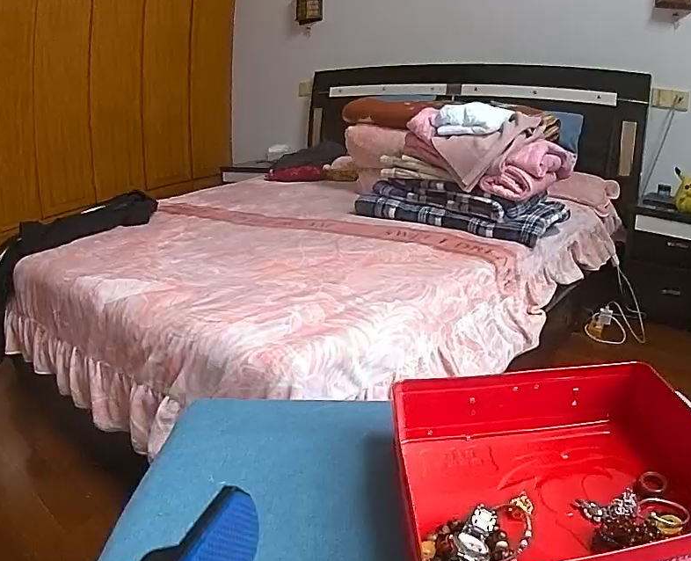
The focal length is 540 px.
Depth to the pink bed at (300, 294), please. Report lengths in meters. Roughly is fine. approximately 1.0 meters
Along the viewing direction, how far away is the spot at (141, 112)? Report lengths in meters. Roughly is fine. approximately 3.3 meters
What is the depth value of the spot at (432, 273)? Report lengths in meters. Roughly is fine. approximately 1.2 meters
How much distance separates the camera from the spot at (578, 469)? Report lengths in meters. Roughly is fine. approximately 0.4 meters
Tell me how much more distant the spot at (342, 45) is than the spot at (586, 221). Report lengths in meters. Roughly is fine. approximately 1.2 meters
